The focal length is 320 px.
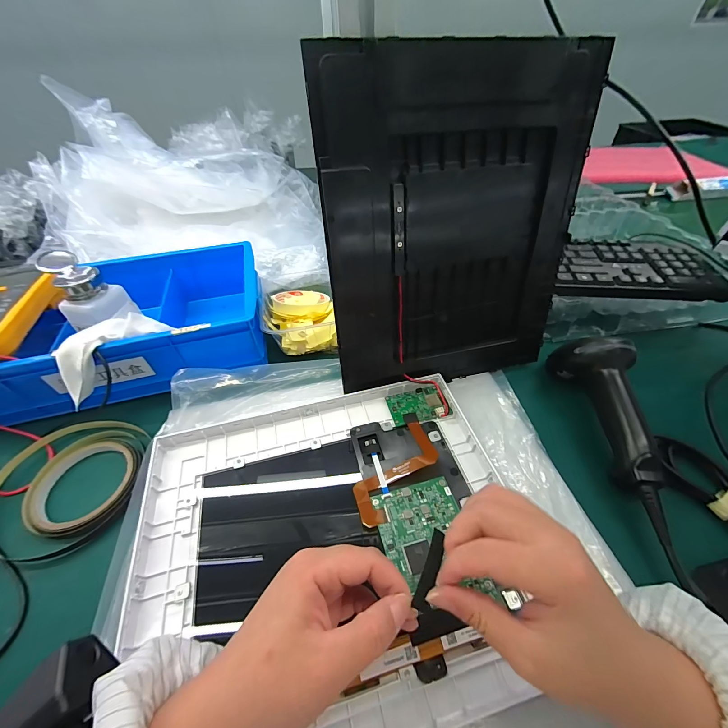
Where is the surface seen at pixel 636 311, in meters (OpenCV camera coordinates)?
(0.401, -0.077, 0.475)

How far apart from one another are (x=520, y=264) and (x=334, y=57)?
0.24 m

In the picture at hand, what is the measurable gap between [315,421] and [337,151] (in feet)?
0.81

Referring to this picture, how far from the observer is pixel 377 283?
29.6 cm

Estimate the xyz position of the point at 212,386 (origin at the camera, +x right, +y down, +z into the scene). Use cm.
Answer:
(-16.2, 2.4, 34.7)

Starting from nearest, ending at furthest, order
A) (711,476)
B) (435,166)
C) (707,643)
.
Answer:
(707,643)
(435,166)
(711,476)

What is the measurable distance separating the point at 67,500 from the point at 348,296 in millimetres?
340

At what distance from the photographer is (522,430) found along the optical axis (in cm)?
33.7

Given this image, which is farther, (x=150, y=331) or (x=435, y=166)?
(x=150, y=331)

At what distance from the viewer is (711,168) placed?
33.64 inches

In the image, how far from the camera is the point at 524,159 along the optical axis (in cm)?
27.9

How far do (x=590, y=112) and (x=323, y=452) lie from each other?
1.263 ft

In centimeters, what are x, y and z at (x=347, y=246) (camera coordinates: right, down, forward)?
(-1.4, -9.9, 27.3)

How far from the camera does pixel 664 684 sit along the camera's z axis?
0.14 metres

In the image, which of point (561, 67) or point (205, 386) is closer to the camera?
point (561, 67)

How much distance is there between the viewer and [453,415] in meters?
0.34

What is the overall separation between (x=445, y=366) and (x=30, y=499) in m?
0.43

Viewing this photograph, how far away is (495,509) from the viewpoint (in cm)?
17.3

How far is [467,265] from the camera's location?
0.32 metres

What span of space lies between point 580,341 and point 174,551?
0.44 m

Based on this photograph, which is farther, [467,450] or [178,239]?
[178,239]

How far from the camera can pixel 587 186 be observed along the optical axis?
0.67 metres

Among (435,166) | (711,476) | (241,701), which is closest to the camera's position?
(241,701)
